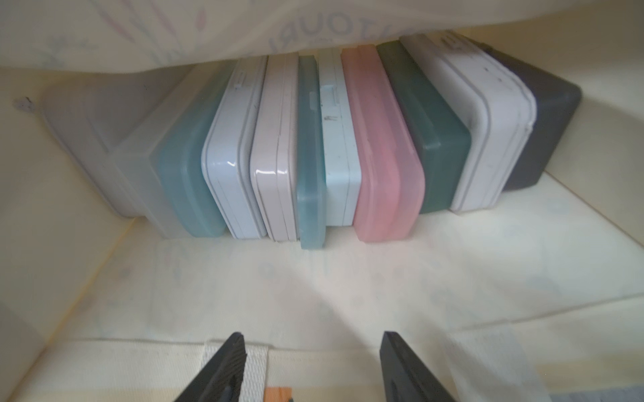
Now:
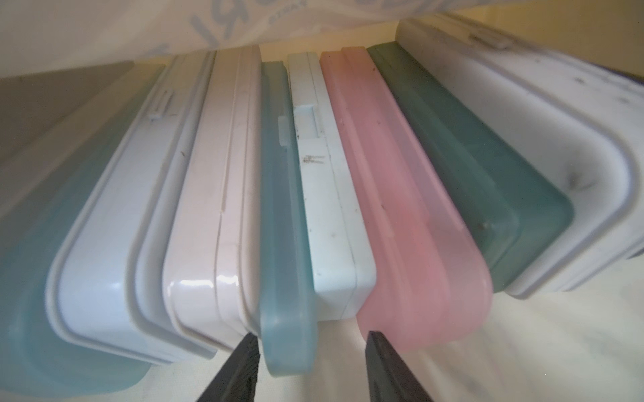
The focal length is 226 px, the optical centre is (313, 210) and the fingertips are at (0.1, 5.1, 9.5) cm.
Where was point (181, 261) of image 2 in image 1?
[259, 155]
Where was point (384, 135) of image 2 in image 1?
[377, 103]
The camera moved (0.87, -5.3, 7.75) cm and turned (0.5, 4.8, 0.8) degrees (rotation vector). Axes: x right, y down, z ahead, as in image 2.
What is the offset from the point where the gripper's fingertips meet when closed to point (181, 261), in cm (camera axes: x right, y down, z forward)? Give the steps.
Match in image 1: (259, 155)
Lens distortion: small, but non-square pixels can throw off triangulation
Depth by eye ≈ 8.2 cm
Right of the camera ≈ -4.8 cm
Down from the camera ≈ 1.7 cm
Offset = (right, down, depth) - fingertips = (-4.8, 1.7, 8.2) - (0.1, 5.1, 9.5) = (-4.9, -3.4, -1.3) cm
Would closing now pinch that exact spot? no
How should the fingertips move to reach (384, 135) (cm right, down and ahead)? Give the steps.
Match in image 1: (377, 103)
Lens distortion: small, but non-square pixels can throw off triangulation
Depth by eye ≈ 12.7 cm
Right of the camera ≈ 4.0 cm
Down from the camera ≈ -4.0 cm
Offset = (right, down, depth) - fingertips = (4.0, -4.0, 12.7) - (0.1, 5.1, 9.5) = (3.9, -9.1, 3.2) cm
Would closing now pinch that exact spot? no
